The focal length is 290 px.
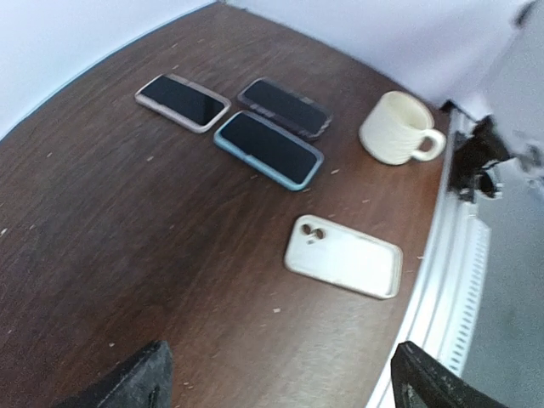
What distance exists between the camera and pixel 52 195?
0.316m

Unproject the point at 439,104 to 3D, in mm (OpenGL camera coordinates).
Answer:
(418, 283, -631)

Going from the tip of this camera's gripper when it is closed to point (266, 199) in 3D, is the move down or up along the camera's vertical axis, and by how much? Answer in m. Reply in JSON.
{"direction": "up", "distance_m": 0.071}

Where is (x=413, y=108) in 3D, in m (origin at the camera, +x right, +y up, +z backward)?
(0.228, 0.178, -0.430)

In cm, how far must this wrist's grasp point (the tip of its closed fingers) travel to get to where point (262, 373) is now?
22.4

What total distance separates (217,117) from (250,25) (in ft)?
1.165

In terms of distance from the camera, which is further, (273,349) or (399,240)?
(399,240)

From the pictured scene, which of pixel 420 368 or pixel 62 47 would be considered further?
pixel 62 47

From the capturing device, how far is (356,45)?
0.635 meters

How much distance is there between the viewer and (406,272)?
0.370m

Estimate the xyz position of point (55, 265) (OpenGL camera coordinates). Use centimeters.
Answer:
(-28.0, -6.6, -27.9)

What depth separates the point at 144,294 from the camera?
0.293 metres

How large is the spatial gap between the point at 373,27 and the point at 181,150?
0.551 m

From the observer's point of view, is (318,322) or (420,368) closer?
(420,368)

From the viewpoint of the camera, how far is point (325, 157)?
43.5 cm

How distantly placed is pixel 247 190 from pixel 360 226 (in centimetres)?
16.4

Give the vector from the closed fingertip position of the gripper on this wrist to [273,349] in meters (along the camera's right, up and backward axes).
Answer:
(-0.008, -0.100, -0.201)

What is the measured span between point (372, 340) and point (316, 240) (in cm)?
14.8

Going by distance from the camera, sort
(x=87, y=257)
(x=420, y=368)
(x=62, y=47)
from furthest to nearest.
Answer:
1. (x=62, y=47)
2. (x=87, y=257)
3. (x=420, y=368)

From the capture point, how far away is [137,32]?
518mm

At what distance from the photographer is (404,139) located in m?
0.406

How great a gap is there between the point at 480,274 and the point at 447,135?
31.7cm

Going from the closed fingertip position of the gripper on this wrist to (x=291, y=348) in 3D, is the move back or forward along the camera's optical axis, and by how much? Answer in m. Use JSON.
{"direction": "forward", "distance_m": 0.205}

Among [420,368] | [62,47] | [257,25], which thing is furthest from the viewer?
[257,25]

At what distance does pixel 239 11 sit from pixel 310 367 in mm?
800

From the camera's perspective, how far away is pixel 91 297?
0.902 feet

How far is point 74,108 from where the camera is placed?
15.35 inches
